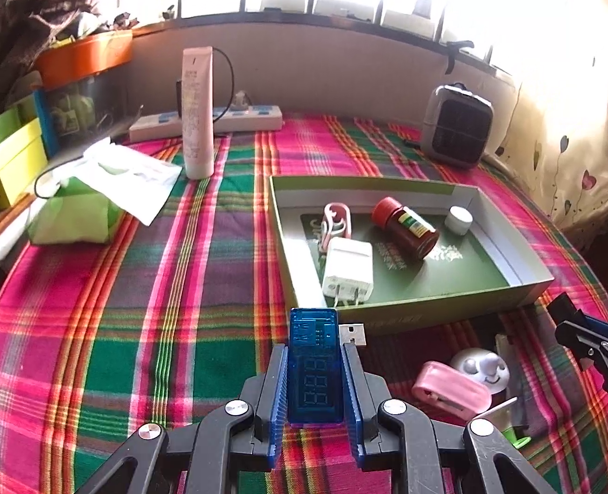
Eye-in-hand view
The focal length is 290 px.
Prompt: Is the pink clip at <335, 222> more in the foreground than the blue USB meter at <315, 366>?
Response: nope

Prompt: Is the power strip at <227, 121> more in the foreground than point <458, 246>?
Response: nope

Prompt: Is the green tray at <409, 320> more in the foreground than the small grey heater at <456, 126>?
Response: yep

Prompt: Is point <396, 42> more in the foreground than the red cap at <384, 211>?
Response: nope

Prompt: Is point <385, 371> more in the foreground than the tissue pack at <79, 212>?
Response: yep

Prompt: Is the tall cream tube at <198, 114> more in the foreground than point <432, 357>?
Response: nope

